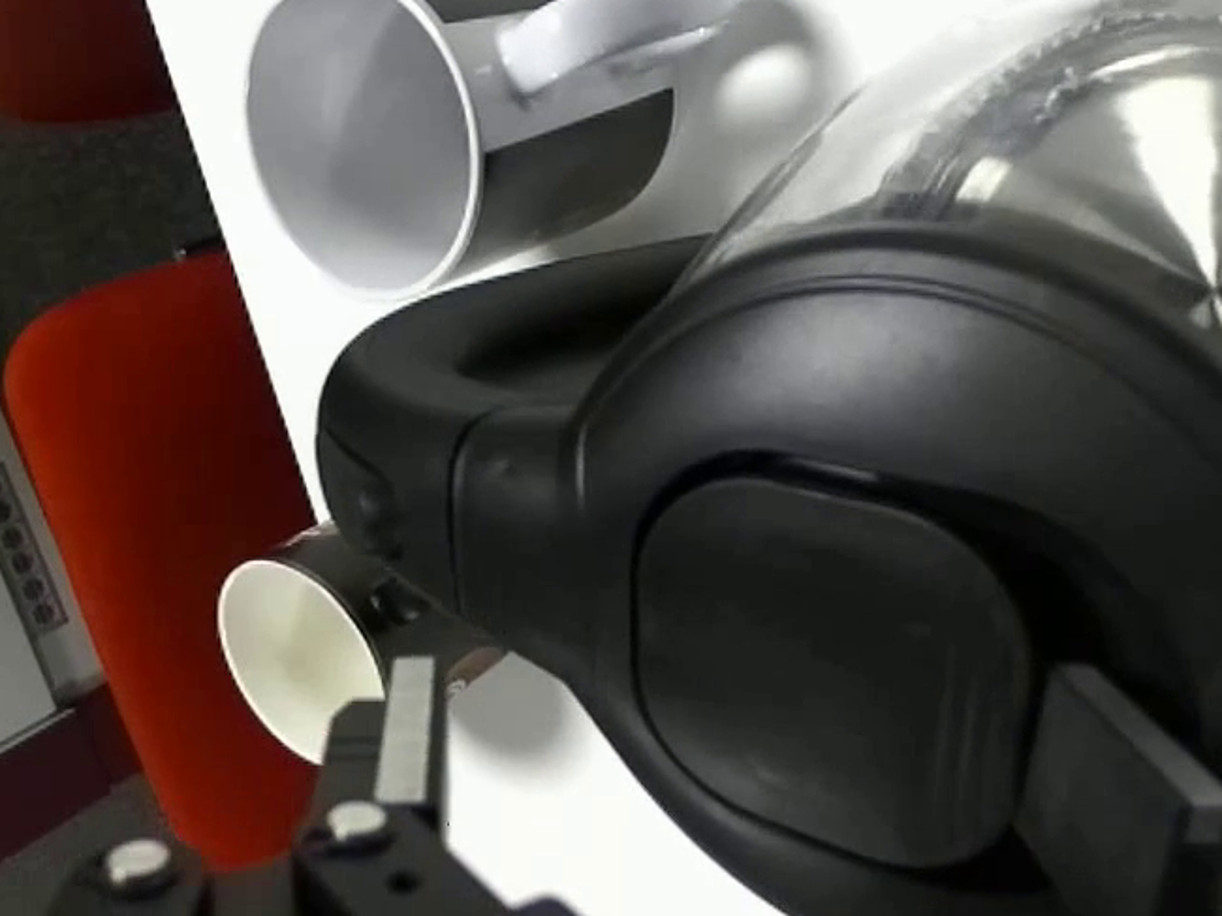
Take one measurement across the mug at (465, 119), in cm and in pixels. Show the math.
Actual span: about 12.4 cm
Endpoints: (251, 144), (670, 96)
Apparent span = sqrt((670 - 251)^2 + (144 - 96)^2) = 422 px
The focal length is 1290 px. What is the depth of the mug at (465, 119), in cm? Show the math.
Depth = focal length * actual span / apparent span = 1290 * 12.4 / 422 = 37.9 cm
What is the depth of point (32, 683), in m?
2.175
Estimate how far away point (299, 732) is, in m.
0.516
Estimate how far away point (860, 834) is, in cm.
18.3
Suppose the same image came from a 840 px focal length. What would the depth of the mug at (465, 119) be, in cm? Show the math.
Depth = focal length * actual span / apparent span = 840 * 12.4 / 422 = 24.7 cm
